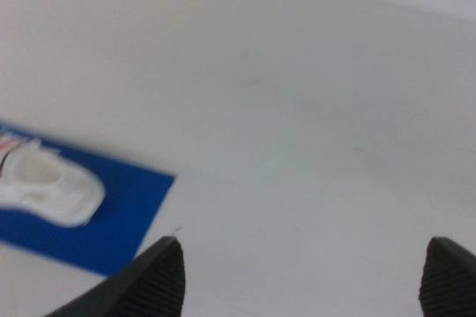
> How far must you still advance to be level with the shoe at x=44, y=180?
Approx. 210 millimeters
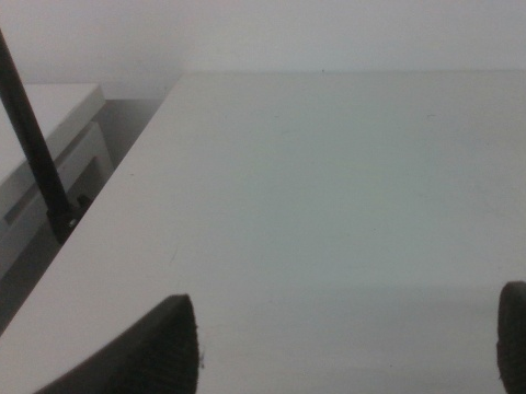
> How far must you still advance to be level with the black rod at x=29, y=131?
Approx. 295 millimeters
